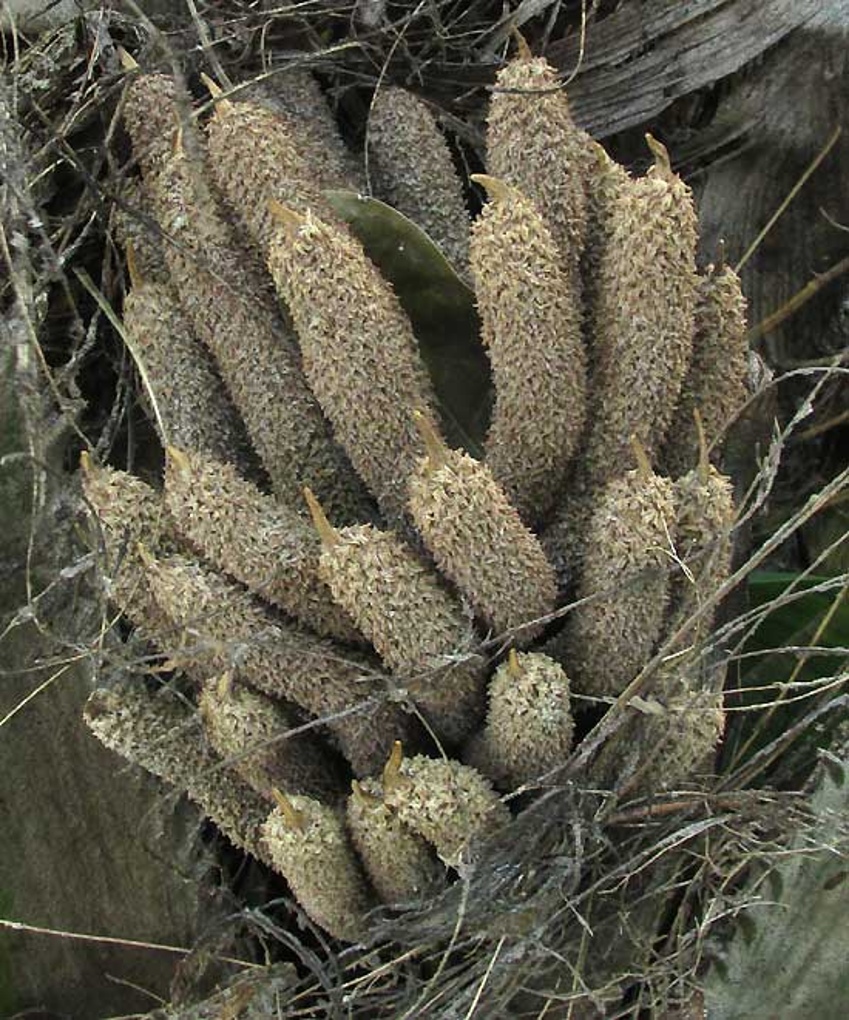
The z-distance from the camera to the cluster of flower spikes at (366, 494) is 14 in.
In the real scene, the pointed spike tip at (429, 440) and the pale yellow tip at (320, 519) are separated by 1 in, point to point.
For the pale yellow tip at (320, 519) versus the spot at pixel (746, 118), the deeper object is the spot at pixel (746, 118).
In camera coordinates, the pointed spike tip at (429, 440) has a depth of 13 in.
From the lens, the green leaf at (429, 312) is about 15 in away.
